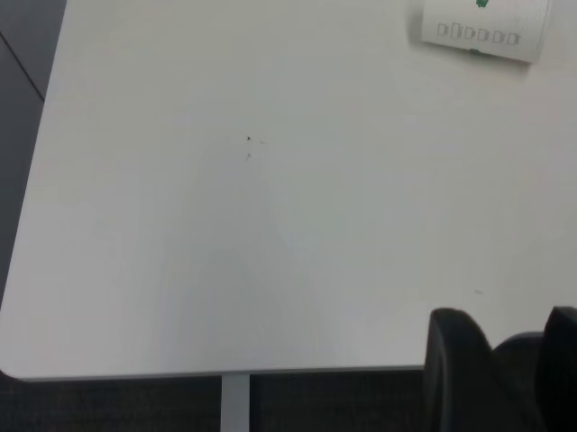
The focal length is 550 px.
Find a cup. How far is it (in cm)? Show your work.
Position in the image: (485, 26)
Edge pixels: (421, 31), (544, 31)
Span in pixels = 544 - 421 = 123 px
Physical span ≈ 12.0 cm
Depth = focal length · physical span / span in pixels = 550 · 12.0 / 123 = 53.7 cm
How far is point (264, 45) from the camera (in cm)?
61.9
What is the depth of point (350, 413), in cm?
127.2
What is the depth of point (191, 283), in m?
0.504
